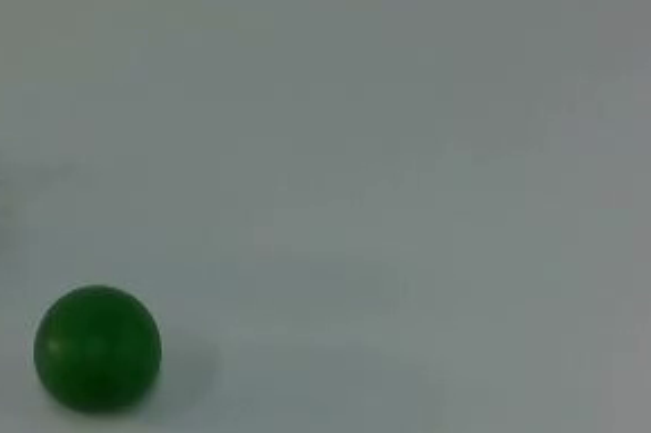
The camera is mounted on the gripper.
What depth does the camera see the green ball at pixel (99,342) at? 0.45m
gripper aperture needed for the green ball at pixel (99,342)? 0.04m
